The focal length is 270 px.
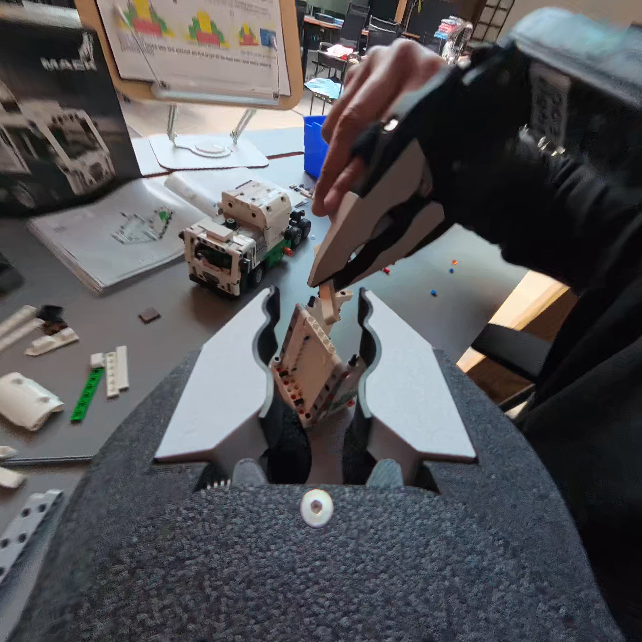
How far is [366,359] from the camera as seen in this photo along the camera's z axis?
10.9 cm

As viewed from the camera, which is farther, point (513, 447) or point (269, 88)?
point (269, 88)

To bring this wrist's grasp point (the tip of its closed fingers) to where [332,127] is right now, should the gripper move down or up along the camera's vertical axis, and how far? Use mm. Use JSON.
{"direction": "up", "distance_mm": 120}

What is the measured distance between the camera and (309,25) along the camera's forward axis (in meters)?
3.909

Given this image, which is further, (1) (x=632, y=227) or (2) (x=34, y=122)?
(2) (x=34, y=122)

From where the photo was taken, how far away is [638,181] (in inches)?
4.30

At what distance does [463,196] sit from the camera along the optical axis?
0.182 meters

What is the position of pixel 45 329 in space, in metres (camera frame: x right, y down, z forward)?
(-0.274, 0.009, 0.268)

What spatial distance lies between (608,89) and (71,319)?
0.424 m

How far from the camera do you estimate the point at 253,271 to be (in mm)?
338

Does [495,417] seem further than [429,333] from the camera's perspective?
No

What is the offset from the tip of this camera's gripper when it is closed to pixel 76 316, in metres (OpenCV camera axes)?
(-0.260, 0.010, 0.134)

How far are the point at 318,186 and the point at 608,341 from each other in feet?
0.902

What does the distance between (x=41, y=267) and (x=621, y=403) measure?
1.916ft

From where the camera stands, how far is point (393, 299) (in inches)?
15.43

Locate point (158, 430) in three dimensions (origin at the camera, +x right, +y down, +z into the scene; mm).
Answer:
(-41, 27, 67)

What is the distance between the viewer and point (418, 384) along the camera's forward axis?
0.081 meters

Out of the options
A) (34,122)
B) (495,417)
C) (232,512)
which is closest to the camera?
(232,512)

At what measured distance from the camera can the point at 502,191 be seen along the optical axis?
27.0cm

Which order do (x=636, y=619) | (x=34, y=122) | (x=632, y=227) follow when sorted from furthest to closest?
(x=34, y=122) → (x=632, y=227) → (x=636, y=619)

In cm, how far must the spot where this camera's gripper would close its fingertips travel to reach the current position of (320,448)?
15.8

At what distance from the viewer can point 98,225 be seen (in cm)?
37.4

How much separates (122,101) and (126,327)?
3.790 metres

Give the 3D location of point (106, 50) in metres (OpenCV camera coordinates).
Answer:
(-0.302, -0.379, 0.379)

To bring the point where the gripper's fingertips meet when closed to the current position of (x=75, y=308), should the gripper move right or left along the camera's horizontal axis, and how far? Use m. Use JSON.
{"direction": "left", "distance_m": 0.267}

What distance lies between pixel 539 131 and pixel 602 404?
8.30 inches

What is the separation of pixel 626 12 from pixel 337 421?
7018 mm
